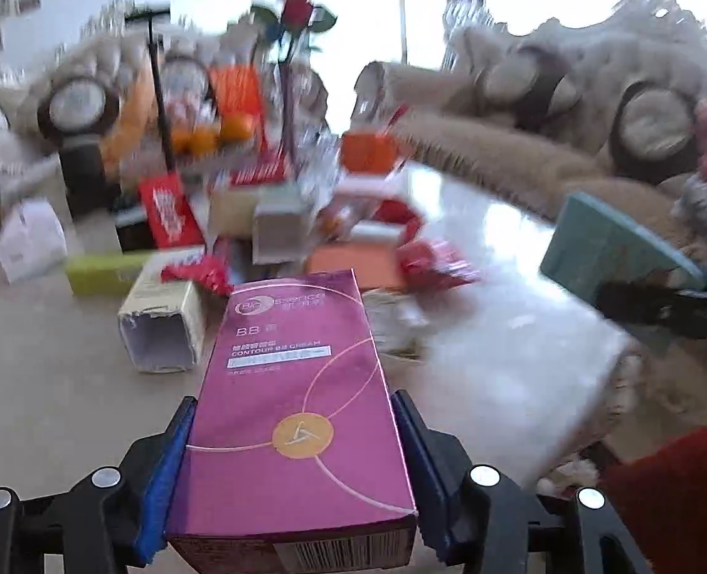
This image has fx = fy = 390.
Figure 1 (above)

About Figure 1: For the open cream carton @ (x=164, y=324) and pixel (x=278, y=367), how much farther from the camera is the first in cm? 10.3
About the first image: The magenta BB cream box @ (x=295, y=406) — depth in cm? 9.9
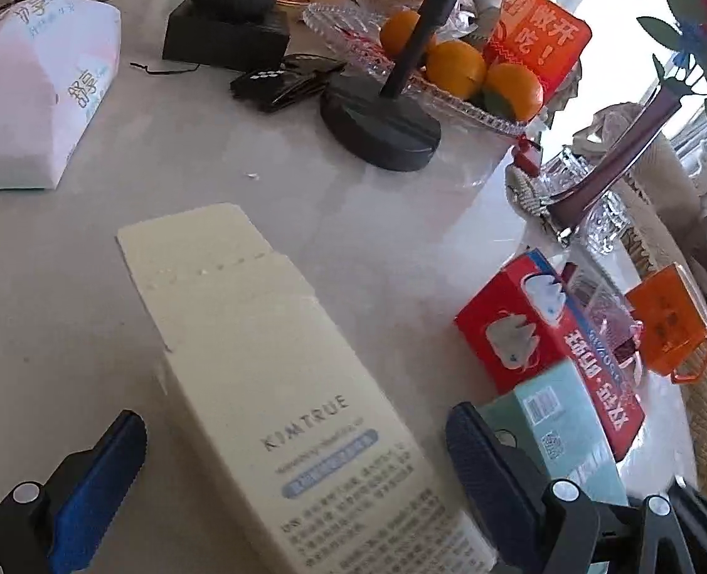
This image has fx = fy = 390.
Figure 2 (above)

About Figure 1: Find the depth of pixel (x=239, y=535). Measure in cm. 6.4
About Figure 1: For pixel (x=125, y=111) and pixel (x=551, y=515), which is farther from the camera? pixel (x=125, y=111)
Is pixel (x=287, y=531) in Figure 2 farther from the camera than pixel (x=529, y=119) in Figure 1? Nope.
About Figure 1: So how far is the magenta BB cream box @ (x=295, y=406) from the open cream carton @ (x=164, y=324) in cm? 15.5
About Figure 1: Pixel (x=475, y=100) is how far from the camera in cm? 154.9
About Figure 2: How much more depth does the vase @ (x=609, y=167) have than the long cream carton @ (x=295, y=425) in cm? 21.5
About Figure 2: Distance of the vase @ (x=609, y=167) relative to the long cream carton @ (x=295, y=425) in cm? 36.3
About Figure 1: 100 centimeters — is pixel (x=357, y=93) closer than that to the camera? Nope.
